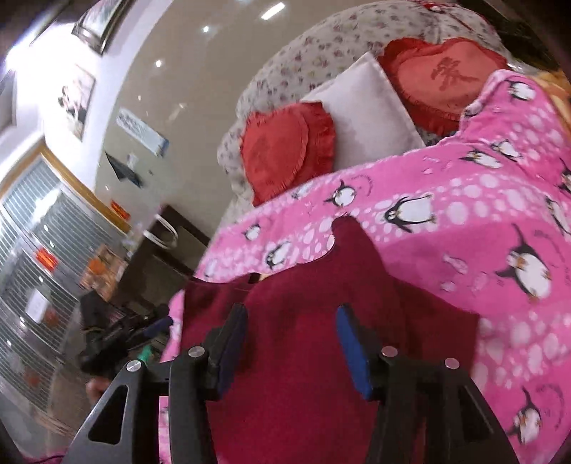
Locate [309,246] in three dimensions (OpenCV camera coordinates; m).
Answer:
(0.027, -0.008, 0.262)

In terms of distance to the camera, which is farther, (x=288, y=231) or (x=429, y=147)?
(x=288, y=231)

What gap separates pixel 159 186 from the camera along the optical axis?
1.54 m

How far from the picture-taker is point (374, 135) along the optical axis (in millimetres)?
483

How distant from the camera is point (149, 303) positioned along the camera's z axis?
53.18 inches

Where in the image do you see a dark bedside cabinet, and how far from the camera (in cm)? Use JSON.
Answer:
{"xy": [168, 256], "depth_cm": 230.7}

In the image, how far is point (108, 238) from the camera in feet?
6.13

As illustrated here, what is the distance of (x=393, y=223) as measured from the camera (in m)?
0.19

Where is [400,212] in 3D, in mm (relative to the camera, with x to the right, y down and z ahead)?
(108, -39, 188)

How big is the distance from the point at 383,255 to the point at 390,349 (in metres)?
0.12

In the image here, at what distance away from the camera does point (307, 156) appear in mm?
538

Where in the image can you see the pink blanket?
[481, 232]

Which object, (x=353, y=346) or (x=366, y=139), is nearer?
(x=353, y=346)

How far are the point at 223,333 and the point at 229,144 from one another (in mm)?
951

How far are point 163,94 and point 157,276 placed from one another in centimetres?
193.6

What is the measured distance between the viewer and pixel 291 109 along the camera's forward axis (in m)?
0.52

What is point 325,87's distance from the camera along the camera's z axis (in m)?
0.53

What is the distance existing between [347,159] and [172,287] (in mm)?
2440

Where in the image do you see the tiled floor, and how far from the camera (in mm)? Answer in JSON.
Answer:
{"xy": [178, 89], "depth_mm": 891}
